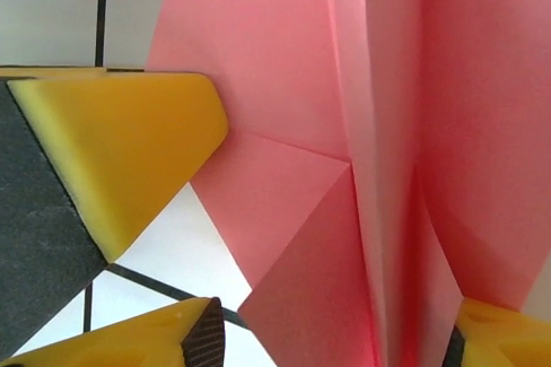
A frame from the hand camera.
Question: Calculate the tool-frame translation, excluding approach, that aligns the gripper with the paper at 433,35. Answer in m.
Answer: 0.024 right and 0.053 up

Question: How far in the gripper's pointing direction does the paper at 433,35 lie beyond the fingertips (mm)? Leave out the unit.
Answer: 28

